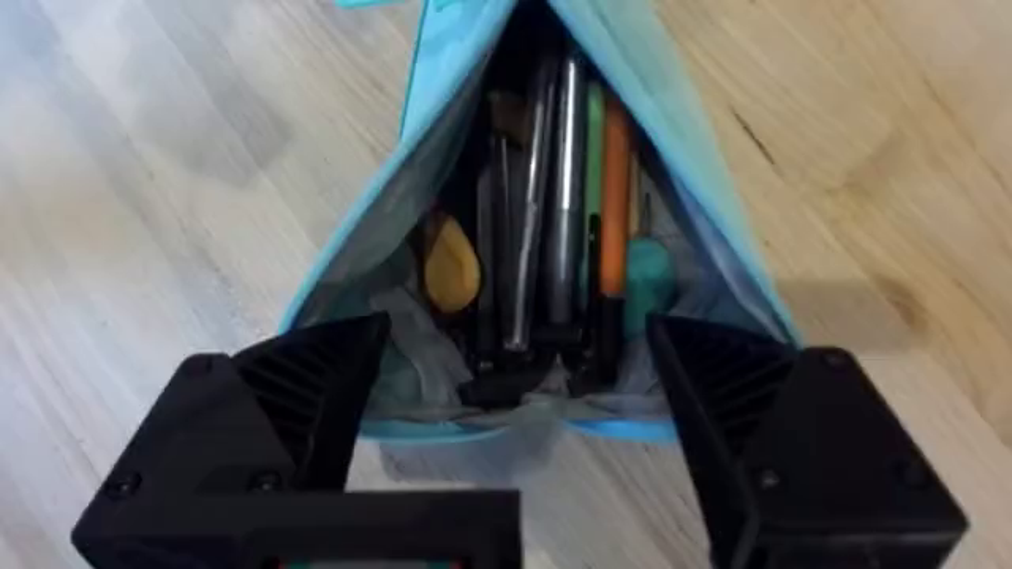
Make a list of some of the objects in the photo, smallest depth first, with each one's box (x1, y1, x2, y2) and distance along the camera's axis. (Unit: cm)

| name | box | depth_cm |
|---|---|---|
| green pen | [580, 81, 604, 307] | 21.4 |
| silver metal pen | [503, 57, 558, 351] | 21.5 |
| silver metal pen | [544, 47, 587, 324] | 21.5 |
| orange pen | [599, 92, 631, 297] | 21.6 |
| teal plastic object | [623, 237, 677, 338] | 22.0 |
| yellow oval object | [424, 215, 481, 313] | 22.0 |

